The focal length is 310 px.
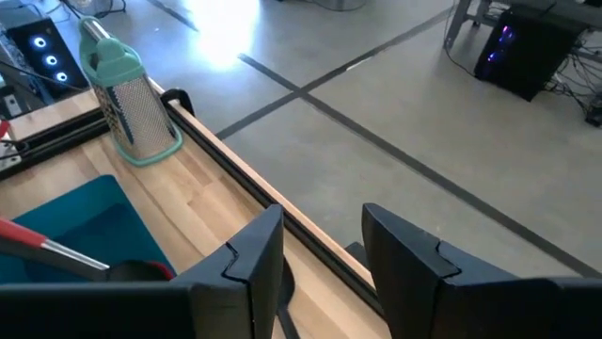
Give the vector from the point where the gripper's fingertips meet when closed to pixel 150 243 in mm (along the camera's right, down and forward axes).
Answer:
(-242, 101, 362)

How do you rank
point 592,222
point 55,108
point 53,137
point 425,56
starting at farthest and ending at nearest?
point 425,56
point 592,222
point 55,108
point 53,137

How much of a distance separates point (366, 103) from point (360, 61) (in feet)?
1.900

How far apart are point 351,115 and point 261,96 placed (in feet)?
2.169

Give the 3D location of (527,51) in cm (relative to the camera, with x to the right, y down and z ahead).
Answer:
(155.8, -78.4, 206.9)

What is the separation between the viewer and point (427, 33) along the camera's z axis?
2902mm

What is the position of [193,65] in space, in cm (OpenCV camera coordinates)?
(-86.5, -82.1, 248.7)

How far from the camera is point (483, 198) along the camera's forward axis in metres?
1.637

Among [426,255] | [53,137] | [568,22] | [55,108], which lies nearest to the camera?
[426,255]

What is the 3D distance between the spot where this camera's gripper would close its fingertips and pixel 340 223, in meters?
1.444

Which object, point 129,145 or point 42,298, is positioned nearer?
point 42,298

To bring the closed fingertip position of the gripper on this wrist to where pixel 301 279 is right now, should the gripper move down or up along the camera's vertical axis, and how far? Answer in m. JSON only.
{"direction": "down", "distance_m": 0.155}

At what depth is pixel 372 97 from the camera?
223.9 centimetres

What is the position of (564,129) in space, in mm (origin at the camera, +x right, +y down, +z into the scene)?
(1775, -245, 2023)

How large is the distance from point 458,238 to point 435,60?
1.719 metres

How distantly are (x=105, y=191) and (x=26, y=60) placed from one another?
2.052 metres

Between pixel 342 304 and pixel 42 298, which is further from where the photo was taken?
pixel 342 304

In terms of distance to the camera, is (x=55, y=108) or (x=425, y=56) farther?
(x=425, y=56)

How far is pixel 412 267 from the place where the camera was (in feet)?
0.236

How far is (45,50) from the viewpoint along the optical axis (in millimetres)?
1932

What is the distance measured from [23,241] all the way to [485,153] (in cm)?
210.8

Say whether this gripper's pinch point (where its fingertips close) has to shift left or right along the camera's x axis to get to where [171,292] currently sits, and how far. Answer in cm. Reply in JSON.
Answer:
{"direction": "left", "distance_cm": 2.5}

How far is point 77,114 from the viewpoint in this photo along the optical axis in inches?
28.15

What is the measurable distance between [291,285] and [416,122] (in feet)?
6.045

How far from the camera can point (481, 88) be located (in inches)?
91.27

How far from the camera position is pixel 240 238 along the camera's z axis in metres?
0.078

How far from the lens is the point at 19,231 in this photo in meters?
0.436
